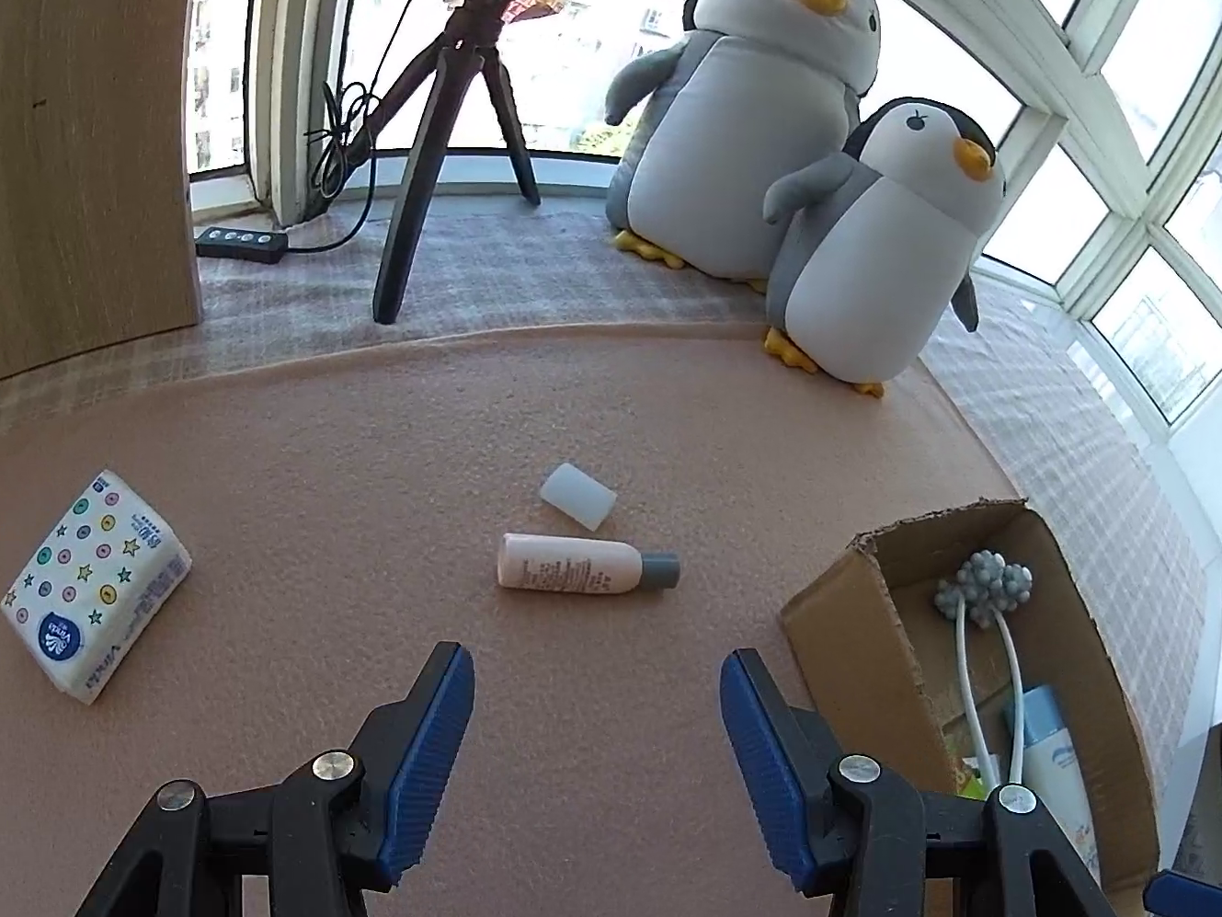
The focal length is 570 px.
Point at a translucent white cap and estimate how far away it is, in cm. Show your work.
Pixel: (579, 498)
Endpoints: (548, 476), (607, 516)
Span in the image = sqrt((607 - 548)**2 + (516 - 476)**2) = 71 px
Physical span ~ 3.1 cm
Distance from the camera = focal length * physical span / span in the image = 570 * 3.1 / 71 = 24.9 cm
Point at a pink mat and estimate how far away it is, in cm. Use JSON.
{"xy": [410, 450], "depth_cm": 24.4}
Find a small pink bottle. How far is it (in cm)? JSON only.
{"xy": [585, 565], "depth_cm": 21.4}
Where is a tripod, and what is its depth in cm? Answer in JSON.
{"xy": [448, 126], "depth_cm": 24.8}
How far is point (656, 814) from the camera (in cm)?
18.3
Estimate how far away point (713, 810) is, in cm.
18.9
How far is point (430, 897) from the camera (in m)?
0.147
